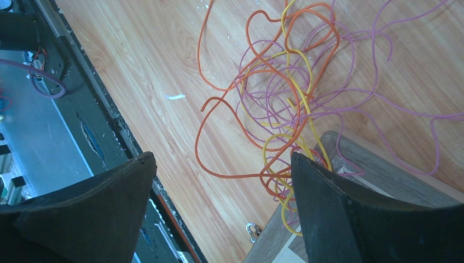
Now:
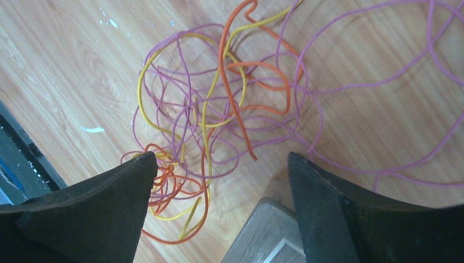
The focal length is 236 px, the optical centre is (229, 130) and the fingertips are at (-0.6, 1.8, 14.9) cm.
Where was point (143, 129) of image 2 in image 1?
[219, 91]
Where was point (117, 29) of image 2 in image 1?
[210, 11]
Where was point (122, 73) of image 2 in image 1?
[209, 46]
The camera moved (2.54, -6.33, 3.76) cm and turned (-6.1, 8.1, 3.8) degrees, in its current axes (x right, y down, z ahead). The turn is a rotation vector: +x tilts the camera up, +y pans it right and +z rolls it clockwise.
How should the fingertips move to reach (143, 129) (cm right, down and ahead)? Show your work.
Match in image 1: (219, 91)
Lens distortion: small
Corrected for the turn = (219, 91) rotated by (6.1, -8.1, -3.8) degrees = (181, 66)
Disparity in y = 66 − 129 = -63 px
Pixels from centre = 66 − 130 = -64 px
Depth = (focal length × move down − pixels from centre × move ahead) / disparity = (236 × (-6.33) − (-64) × 3.76) / (-63) = (-1493.88 − (-240.64)) / (-63) = -1253.24 / (-63) = 19.9 cm
Right of the camera = (x − centre x) × depth / focal length = (143 − 229) × 19.9 / 236 = -7.3 cm
Down from the camera = (y − centre y) × depth / focal length = (129 − 130) × 19.9 / 236 = -0.1 cm
From the fingertips = (right, down, depth) − fingertips = (-7.3, -0.1, 19.9) − (-0.6, 1.8, 14.9) = (-6.7, -1.9, 5.0) cm
Between the fingers? no
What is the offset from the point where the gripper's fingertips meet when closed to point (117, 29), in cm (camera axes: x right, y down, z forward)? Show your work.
Match in image 1: (210, 11)
Lens distortion: small
Corrected for the turn = (210, 11) rotated by (6.1, -8.1, -3.8) degrees = (164, -23)
Disparity in y = -23 − 29 = -52 px
Pixels from centre = -23 − 130 = -153 px
Depth = (focal length × move down − pixels from centre × move ahead) / disparity = (236 × (-6.33) − (-153) × 3.76) / (-52) = (-1493.88 − (-575.28)) / (-52) = -918.6 / (-52) = 17.7 cm
Right of the camera ≈ -8.5 cm
Down from the camera ≈ -7.6 cm
From the fingertips = (right, down, depth) − fingertips = (-8.5, -7.6, 17.7) − (-0.6, 1.8, 14.9) = (-7.9, -9.4, 2.8) cm
Between the fingers? no
